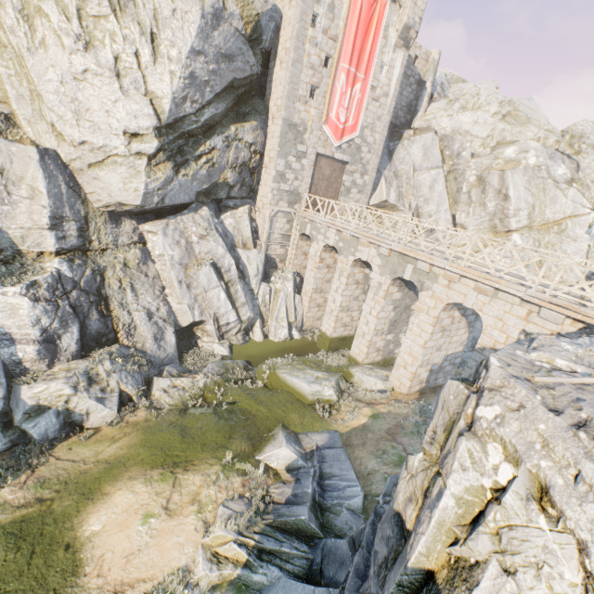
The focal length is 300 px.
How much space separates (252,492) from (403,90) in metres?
30.9

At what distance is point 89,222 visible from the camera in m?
15.2

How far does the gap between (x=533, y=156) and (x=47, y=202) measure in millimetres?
34235

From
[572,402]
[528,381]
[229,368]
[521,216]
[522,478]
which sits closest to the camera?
[522,478]

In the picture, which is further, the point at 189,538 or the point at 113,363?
the point at 113,363

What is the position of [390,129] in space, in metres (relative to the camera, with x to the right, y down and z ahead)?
(8.36, -15.01, 26.61)

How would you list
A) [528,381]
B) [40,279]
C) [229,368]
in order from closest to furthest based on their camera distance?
1. [528,381]
2. [40,279]
3. [229,368]

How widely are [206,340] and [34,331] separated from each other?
8009mm

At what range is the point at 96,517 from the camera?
827 centimetres

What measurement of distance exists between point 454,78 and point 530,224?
67.2 ft

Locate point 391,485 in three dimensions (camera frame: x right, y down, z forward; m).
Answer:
(2.24, 4.48, 7.05)

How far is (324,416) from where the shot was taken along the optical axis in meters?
12.9

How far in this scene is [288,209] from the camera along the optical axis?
2100 centimetres

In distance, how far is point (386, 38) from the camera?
19.9 metres

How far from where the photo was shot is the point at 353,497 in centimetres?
916

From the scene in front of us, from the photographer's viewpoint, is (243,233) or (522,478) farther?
(243,233)

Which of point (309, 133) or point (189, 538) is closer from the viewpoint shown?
point (189, 538)

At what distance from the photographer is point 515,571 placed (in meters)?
2.45

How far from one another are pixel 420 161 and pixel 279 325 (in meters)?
19.4

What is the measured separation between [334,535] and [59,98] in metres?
20.6

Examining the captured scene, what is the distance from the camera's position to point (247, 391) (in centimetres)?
1384

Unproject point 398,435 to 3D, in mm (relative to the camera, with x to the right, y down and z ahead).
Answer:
(3927, 5362, 11477)

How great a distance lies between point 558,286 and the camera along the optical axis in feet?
40.0
